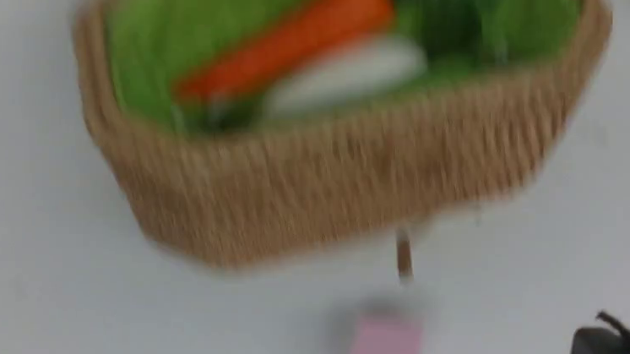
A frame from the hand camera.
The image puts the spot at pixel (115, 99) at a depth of 367 mm.
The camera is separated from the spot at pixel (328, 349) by 417 mm.
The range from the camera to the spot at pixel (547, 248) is 448 mm.
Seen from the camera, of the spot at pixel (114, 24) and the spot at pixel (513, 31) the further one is the spot at pixel (513, 31).
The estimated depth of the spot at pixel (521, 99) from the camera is 360 mm.
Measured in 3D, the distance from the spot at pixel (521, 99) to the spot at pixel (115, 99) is 193 mm.
